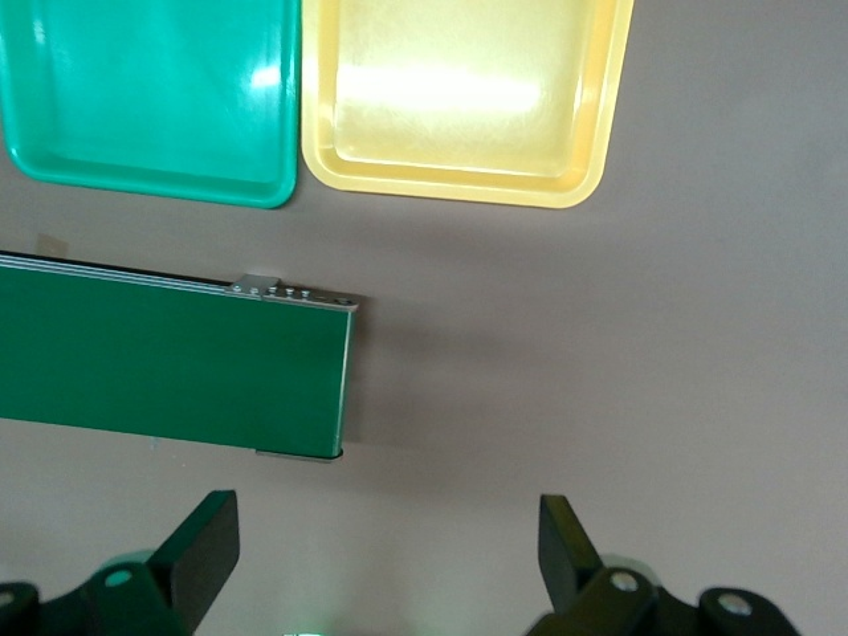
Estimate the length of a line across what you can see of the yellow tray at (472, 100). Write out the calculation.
True span: about 26.4 cm
Opposite edges: (302, 104), (614, 104)
Apparent span = 614 - 302 = 312 px
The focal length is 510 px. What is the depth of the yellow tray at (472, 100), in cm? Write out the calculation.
Distance = focal length * true span / apparent span = 510 * 26.4 / 312 = 43.2 cm
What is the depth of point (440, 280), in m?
0.510
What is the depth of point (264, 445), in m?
0.487
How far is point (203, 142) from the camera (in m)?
0.467
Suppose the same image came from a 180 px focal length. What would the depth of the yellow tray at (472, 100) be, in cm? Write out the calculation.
Distance = focal length * true span / apparent span = 180 * 26.4 / 312 = 15.2 cm
